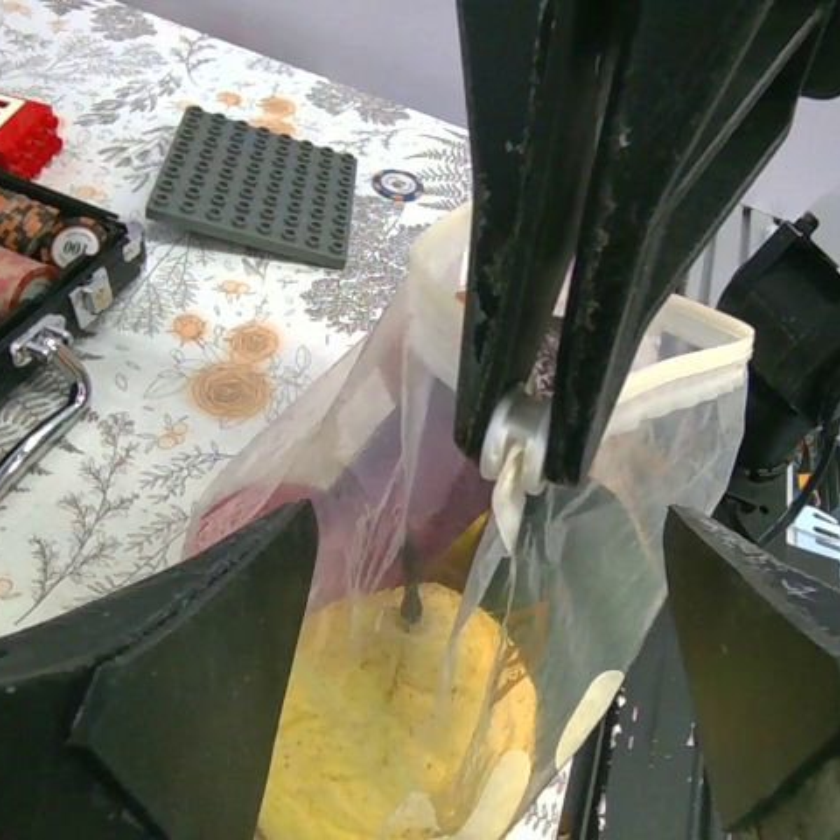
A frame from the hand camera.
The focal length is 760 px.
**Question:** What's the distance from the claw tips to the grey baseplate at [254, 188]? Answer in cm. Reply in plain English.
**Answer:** Around 44.2 centimetres to the grey baseplate at [254, 188].

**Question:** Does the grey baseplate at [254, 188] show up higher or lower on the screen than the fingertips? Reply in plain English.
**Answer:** In the image, the grey baseplate at [254, 188] appears higher than the fingertips.

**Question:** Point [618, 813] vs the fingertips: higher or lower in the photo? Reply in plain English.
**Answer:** In the photo, point [618, 813] appears lower than the fingertips.

